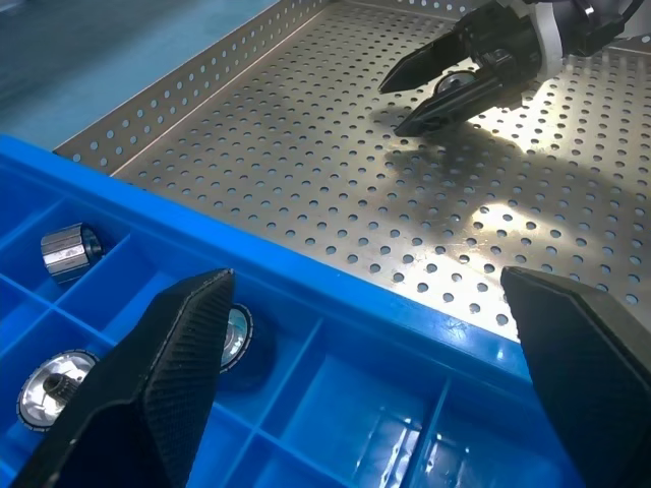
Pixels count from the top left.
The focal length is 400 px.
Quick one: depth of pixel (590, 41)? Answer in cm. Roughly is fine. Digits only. 26
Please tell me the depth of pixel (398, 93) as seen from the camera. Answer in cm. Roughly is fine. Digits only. 36
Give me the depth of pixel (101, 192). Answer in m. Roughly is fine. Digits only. 0.21
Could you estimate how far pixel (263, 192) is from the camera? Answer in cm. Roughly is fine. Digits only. 29
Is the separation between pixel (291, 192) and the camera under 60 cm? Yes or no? yes
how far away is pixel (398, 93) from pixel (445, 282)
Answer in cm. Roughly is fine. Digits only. 21
